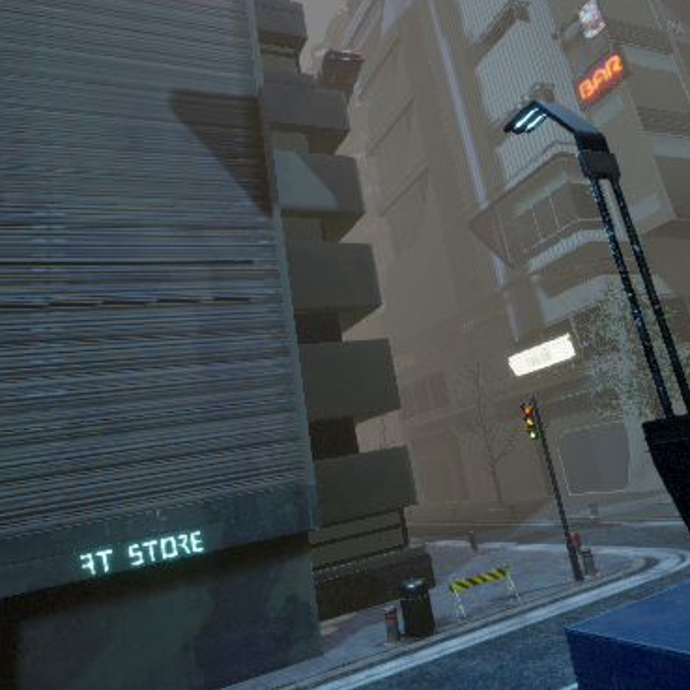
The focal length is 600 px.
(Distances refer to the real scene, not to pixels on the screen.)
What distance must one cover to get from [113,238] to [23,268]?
5.44 ft

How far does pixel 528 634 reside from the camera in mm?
10883

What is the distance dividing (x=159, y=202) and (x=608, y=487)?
26220mm

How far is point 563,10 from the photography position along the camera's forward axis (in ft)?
107

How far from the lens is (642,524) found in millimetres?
19536

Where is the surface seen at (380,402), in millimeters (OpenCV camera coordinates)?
(1022, 1474, 16818)

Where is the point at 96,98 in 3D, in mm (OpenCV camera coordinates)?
(-5386, -5412, 12714)

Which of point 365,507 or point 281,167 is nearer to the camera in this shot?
point 365,507

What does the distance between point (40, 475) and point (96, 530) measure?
1311 millimetres

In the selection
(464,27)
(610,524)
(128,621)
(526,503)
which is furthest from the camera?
(464,27)

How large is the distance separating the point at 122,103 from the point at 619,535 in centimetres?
1795

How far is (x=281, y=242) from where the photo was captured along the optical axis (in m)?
13.4

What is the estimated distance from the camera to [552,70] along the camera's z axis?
32060 mm

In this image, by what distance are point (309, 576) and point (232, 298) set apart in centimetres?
568

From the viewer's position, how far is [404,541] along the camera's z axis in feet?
54.5

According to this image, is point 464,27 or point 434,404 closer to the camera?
point 464,27

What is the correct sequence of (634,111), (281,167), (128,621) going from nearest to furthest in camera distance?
(128,621) → (281,167) → (634,111)

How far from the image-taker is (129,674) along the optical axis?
35.9 feet

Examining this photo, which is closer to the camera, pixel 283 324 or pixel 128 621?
pixel 128 621

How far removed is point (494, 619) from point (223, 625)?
16.6 feet

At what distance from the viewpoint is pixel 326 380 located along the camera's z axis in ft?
53.7

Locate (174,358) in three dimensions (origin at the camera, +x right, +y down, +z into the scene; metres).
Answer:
(-3.28, 0.16, 12.08)

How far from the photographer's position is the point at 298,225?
1778 cm
